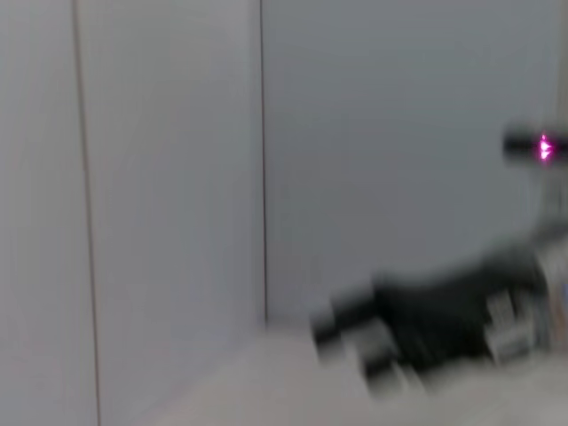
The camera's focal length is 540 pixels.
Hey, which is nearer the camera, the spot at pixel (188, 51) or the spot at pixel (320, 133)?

the spot at pixel (188, 51)

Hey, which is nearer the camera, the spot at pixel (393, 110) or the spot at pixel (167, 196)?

the spot at pixel (167, 196)

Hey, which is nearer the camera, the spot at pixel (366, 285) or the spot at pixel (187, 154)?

the spot at pixel (187, 154)

